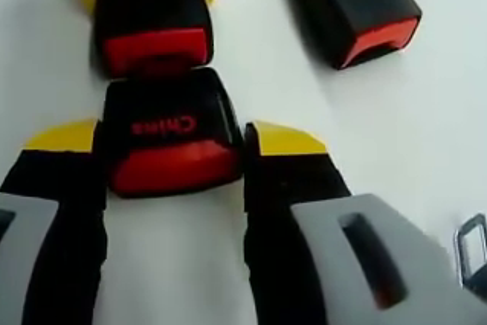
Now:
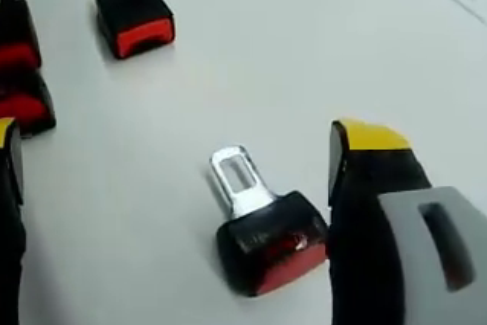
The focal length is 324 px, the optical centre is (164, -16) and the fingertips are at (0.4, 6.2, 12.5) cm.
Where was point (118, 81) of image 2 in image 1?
[336, 99]
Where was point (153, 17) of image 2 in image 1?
[402, 15]
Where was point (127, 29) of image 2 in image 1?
[371, 30]
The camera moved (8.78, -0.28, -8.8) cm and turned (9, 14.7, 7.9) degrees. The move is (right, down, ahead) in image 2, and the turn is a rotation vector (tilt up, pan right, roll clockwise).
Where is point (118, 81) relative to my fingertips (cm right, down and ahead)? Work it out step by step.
Same point in image 1: (336, 99)
Lens distortion: too large to triangulate
Depth by eye ≈ 22.3 cm
Right of the camera ≈ -3.3 cm
Down from the camera ≈ 7.0 cm
Offset = (right, down, depth) − fingertips = (-3.3, 7.0, 22.3) − (0.4, 6.2, 12.5) = (-3.7, 0.8, 9.8) cm
Between the fingers? no
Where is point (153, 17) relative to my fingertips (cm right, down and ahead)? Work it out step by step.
Same point in image 1: (402, 15)
Lens distortion: too large to triangulate
Depth by eye ≈ 23.3 cm
Right of the camera = (x − centre x) × depth / focal length = (153 − 164) × 23.3 / 324 = -0.8 cm
Down from the camera = (y − centre y) × depth / focal length = (17 − (-16)) × 23.3 / 324 = 2.4 cm
Offset = (right, down, depth) − fingertips = (-0.8, 2.4, 23.3) − (0.4, 6.2, 12.5) = (-1.2, -3.8, 10.8) cm
Between the fingers? no
